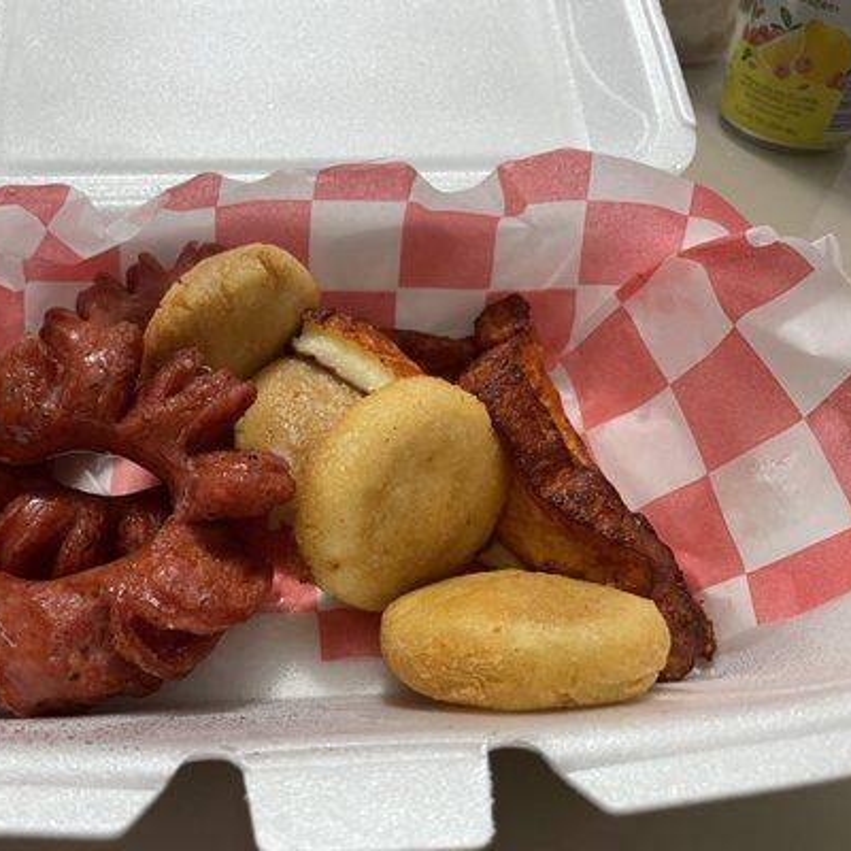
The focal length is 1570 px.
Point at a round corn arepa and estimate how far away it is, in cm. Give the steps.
Location: (398, 492)
Edges: (324, 588), (473, 396)
Span in pixels = √((473 − 324)² + (588 − 396)²) = 243 px
Real span ≈ 5.8 cm
Depth = focal length × real span / span in pixels = 1570 × 5.8 / 243 = 37.5 cm
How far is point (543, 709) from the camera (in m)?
0.351
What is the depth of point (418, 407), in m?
0.371
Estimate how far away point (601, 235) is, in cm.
43.4
